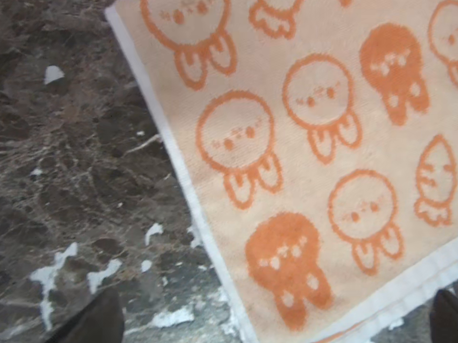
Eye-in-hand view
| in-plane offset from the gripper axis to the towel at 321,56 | right by 34 millimeters / up by 32 millimeters |
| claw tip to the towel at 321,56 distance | 153 millimeters |
